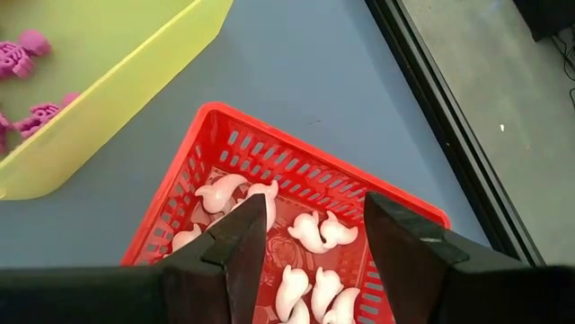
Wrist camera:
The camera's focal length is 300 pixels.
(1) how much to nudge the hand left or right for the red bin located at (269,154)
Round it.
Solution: left: 2 centimeters
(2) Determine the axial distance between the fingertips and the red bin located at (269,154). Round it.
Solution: 6 centimeters
